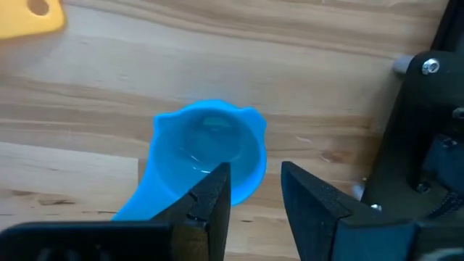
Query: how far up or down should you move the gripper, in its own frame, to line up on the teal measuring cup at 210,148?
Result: Down: 0.022 metres.
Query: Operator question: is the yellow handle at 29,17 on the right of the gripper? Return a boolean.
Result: false
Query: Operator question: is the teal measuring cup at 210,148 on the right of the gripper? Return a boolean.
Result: false
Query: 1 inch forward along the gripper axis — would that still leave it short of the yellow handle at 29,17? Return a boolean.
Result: true
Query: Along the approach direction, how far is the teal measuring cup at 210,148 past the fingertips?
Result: 0.073 metres.
